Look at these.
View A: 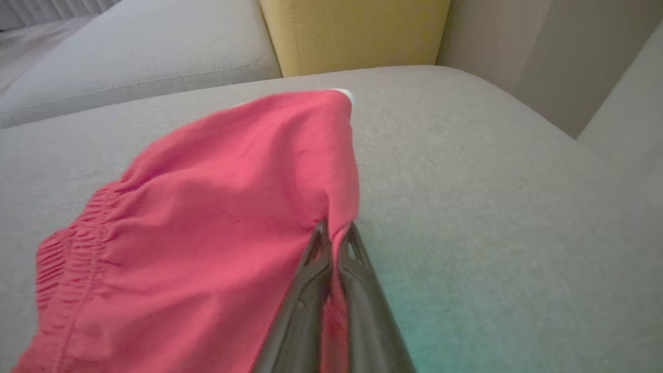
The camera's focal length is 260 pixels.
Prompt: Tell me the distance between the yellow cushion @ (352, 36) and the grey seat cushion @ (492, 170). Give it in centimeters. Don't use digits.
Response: Thirty-five centimetres.

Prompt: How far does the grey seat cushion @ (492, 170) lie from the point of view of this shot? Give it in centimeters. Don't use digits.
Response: Twenty-one centimetres.

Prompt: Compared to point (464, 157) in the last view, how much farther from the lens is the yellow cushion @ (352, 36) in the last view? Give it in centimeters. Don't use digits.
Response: Twenty centimetres.

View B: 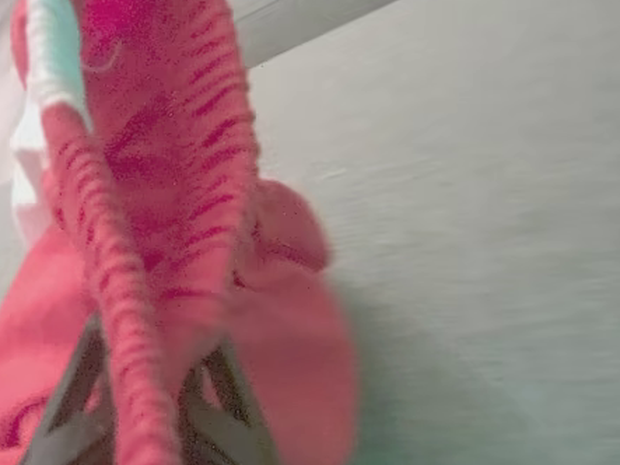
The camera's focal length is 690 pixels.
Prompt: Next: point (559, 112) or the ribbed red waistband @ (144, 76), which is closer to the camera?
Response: The ribbed red waistband @ (144, 76).

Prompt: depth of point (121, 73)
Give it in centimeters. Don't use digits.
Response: Twelve centimetres.

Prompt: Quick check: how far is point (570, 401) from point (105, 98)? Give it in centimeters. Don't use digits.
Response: Eleven centimetres.

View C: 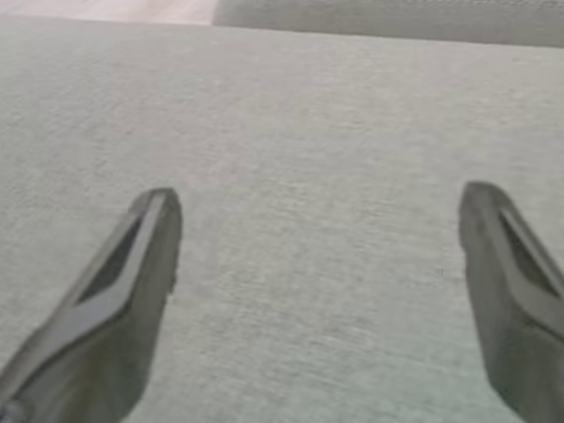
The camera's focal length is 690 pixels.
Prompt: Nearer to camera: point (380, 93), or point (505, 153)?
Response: Point (505, 153).

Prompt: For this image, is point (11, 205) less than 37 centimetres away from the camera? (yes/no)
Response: Yes.

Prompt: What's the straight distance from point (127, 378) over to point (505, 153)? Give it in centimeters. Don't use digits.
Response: Nineteen centimetres.

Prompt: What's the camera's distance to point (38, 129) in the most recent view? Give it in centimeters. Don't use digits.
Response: Thirty centimetres.

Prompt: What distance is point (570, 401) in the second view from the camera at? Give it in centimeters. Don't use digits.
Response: Sixteen centimetres.

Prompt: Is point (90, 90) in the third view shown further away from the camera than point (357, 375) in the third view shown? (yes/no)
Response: Yes.

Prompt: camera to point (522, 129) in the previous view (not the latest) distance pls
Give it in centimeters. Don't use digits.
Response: Twenty-two centimetres.

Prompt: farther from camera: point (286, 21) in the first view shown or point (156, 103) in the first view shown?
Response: Point (286, 21) in the first view shown.

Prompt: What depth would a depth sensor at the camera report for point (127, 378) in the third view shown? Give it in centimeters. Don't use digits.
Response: Nine centimetres.

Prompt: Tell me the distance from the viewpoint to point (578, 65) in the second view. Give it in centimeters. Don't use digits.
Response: Twenty-three centimetres.

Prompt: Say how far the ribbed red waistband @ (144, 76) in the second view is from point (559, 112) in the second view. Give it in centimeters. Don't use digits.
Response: Fourteen centimetres.

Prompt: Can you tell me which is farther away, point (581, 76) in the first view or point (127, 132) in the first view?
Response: Point (581, 76) in the first view.

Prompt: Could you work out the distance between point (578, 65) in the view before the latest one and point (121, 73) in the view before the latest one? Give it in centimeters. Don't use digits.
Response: Sixteen centimetres.

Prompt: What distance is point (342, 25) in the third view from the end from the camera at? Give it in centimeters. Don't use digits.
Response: Forty-one centimetres.

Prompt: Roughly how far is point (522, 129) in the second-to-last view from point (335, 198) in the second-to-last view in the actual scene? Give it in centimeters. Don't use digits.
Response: Six centimetres.

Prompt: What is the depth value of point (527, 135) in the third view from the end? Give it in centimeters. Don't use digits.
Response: Twenty-four centimetres.

